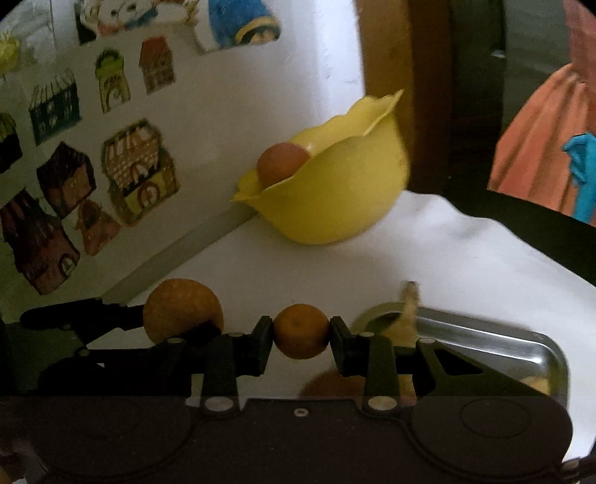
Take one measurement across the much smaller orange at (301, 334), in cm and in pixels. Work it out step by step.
Actual size ~ 2.7 cm
Endpoints: (301, 303), (301, 359)
Size in the image = 359 - 303 = 56 px
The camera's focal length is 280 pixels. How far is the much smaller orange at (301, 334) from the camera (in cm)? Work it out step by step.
Depth = focal length * actual size / size in the image = 280 * 2.7 / 56 = 13.5 cm
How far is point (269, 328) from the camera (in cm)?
12.5
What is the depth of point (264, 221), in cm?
36.2
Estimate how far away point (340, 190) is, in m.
0.222
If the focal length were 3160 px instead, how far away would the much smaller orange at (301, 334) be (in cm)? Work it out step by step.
Depth = focal length * actual size / size in the image = 3160 * 2.7 / 56 = 152.4 cm
